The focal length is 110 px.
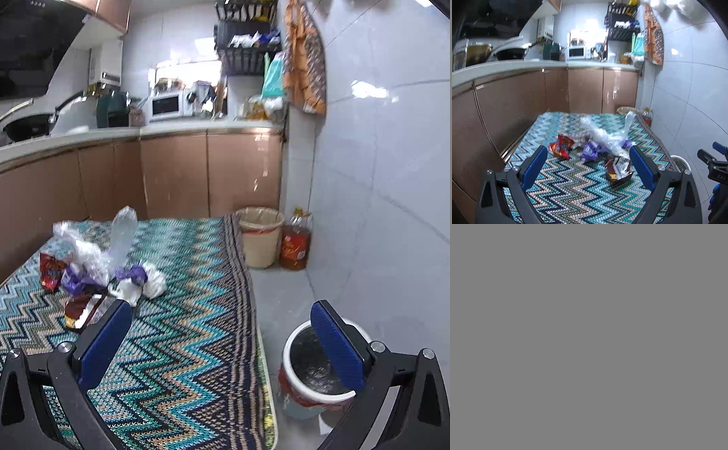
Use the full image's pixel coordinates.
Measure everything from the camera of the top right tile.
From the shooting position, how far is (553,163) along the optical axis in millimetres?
295

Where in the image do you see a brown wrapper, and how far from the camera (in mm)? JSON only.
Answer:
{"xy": [617, 169], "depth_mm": 248}

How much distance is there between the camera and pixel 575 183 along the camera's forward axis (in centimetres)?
23.5

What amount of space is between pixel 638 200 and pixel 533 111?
27.17 inches

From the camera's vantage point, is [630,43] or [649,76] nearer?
[649,76]

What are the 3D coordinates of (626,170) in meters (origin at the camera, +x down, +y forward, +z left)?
(0.161, 0.266, -0.112)

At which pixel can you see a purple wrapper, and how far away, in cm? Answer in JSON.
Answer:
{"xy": [590, 151], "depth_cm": 28.5}

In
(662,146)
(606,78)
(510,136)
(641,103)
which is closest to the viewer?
(662,146)

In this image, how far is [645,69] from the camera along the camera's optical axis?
0.967 meters

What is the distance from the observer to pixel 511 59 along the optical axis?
619 mm

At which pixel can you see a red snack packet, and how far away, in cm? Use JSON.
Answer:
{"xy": [560, 147], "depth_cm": 31.3}

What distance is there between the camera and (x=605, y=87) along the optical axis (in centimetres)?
128.9

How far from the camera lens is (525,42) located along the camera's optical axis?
969mm

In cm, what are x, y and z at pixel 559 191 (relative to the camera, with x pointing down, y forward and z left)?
(18.9, 21.0, 7.2)

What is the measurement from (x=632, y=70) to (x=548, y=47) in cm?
112.0

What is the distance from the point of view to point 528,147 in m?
0.343

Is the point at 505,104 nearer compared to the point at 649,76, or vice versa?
the point at 505,104

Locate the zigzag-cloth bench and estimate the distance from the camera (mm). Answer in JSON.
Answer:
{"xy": [572, 193], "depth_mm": 208}

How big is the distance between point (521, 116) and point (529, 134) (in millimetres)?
148

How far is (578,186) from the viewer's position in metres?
0.227

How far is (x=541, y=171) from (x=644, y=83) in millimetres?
1219

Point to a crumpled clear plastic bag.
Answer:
(605, 136)
